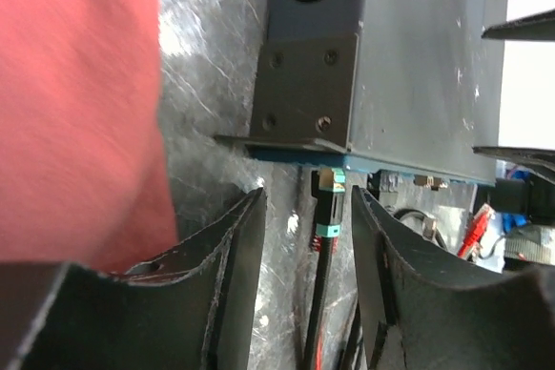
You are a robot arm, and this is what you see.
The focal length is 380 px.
- Starting at the middle of the photo, does the path to the red cloth near x=86, y=194 head away from or towards the left border?
- towards
- A person stands in front of the camera, facing it. Which of their hands, right or left, is nearer to the red cloth near x=86, y=194?
- right
